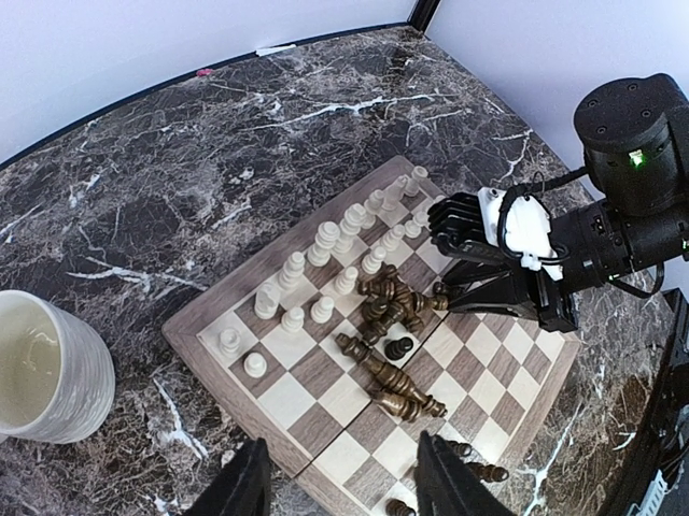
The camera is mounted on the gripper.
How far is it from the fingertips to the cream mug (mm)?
171
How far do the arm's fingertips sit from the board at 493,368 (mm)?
247
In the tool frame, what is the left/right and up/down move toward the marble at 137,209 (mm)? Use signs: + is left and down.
+186, -6
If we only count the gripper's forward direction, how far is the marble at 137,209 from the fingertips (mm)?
234
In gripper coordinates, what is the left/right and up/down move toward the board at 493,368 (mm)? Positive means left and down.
-135, +119
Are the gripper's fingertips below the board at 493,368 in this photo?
yes
